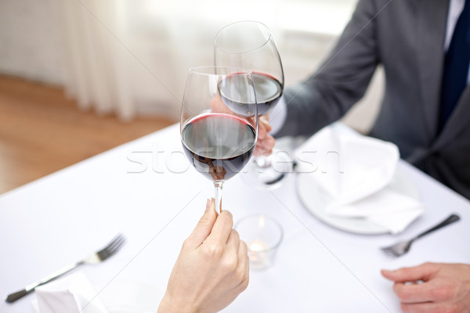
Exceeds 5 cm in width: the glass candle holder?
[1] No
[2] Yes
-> [2] Yes
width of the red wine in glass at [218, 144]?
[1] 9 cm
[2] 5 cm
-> [1] 9 cm
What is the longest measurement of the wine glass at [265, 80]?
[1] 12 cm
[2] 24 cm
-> [2] 24 cm
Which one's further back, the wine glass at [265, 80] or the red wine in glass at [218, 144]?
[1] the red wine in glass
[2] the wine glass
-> [2] the wine glass
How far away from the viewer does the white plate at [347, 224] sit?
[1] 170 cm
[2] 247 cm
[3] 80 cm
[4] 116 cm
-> [3] 80 cm
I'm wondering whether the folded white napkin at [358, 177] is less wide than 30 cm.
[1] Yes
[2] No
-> [1] Yes
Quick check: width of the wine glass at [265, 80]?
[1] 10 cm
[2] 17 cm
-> [1] 10 cm
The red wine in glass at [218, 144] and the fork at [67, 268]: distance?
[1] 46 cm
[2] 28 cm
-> [2] 28 cm
